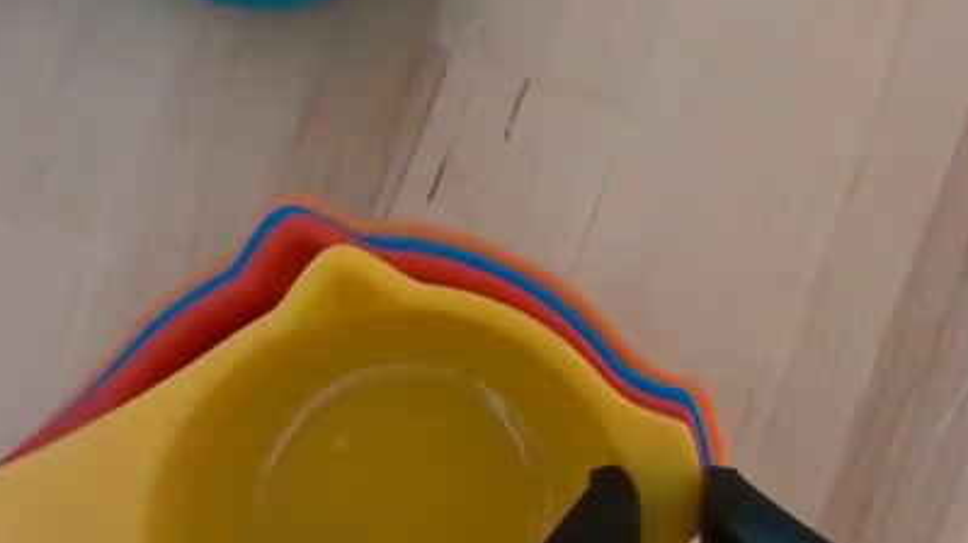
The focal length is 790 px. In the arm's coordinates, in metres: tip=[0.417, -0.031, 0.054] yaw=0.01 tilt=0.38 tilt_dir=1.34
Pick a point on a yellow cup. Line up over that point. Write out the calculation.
Yellow cup: pixel (297, 507)
Where the gripper would land: (617, 452)
Gap right in the picture ≈ -0.058 m
Gap up in the picture ≈ -0.005 m
Picture right, in the arm's axes = (cos(yaw), sin(yaw)) = (cos(0.01), sin(0.01)) = (1.000, 0.010)
Picture up, in the arm's axes = (-sin(yaw), cos(yaw)) = (-0.010, 1.000)
Move = gap right × picture right + gap up × picture up = -0.058 × (1.000, 0.010) + (-0.005) × (-0.010, 1.000) = (-0.058, -0.006) m
Target = tip + move = (0.417, -0.031) + (-0.058, -0.006) = (0.359, -0.037) m
Length of the move = √((-0.058)² + (-0.006)²) = 0.058 m
Lined up before the move (within 0.02 m)? 0.058 ≥ 0.02, so no
